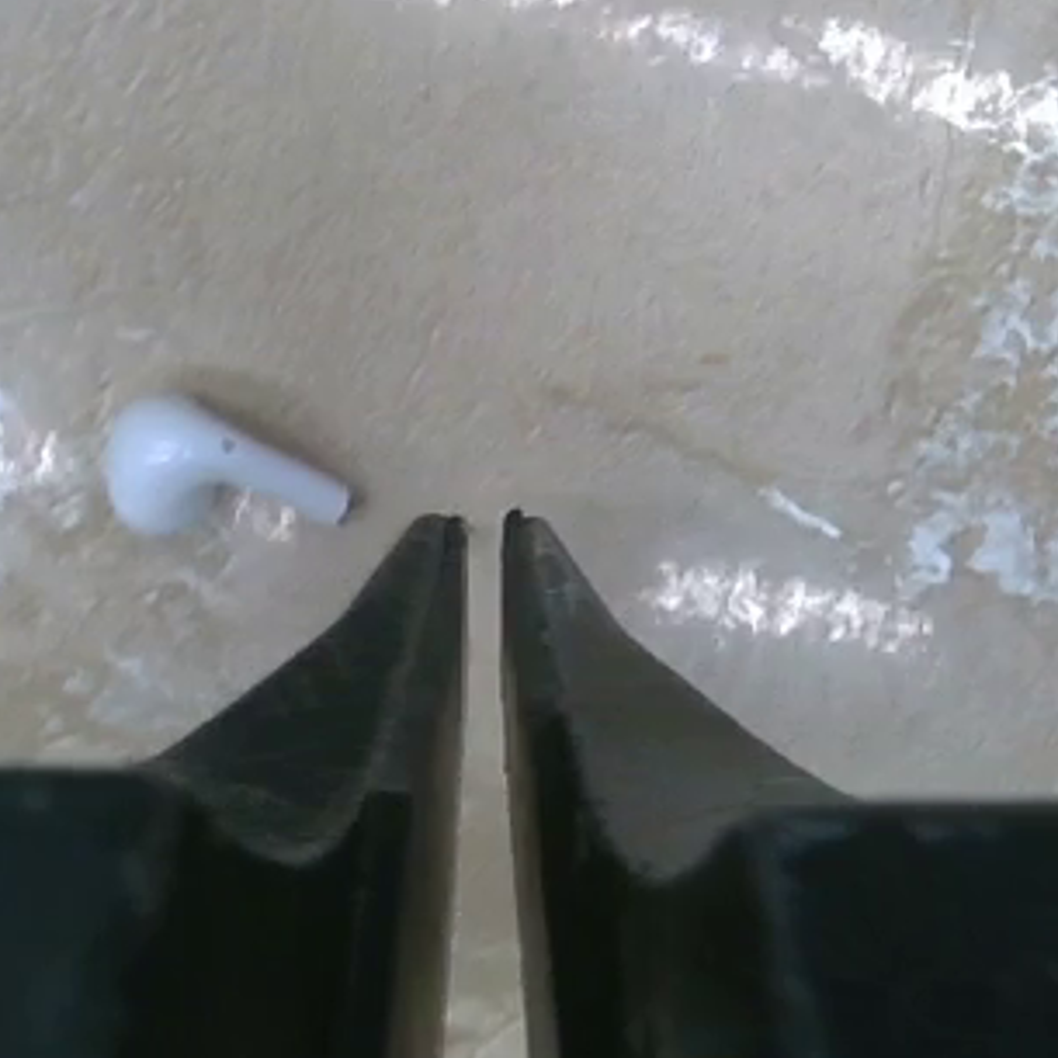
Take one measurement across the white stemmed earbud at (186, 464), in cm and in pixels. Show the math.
Real size: about 2.6 cm
Edge pixels: (105, 464), (306, 464)
Size in pixels = 306 - 105 = 201 px
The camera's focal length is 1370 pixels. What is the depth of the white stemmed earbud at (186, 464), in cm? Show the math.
Distance from the camera = focal length * real size / size in pixels = 1370 * 2.6 / 201 = 17.7 cm
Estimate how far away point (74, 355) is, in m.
0.181
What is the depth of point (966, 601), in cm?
19.0
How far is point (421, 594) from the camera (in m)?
0.116
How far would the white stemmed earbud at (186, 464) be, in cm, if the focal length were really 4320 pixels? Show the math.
Distance from the camera = focal length * real size / size in pixels = 4320 * 2.6 / 201 = 55.9 cm
